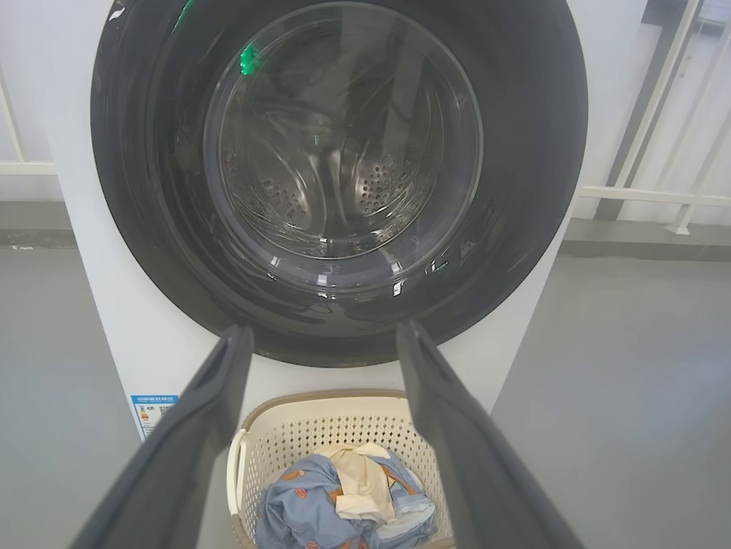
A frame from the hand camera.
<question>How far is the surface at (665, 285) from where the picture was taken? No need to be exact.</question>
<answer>About 127cm from the camera.</answer>
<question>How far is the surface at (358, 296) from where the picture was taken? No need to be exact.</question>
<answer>About 46cm from the camera.</answer>
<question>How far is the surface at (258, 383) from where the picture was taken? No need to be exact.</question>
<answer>About 51cm from the camera.</answer>
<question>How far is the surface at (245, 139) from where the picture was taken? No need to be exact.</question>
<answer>About 38cm from the camera.</answer>
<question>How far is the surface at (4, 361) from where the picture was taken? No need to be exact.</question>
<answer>About 65cm from the camera.</answer>
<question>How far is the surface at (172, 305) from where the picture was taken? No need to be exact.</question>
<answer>About 43cm from the camera.</answer>
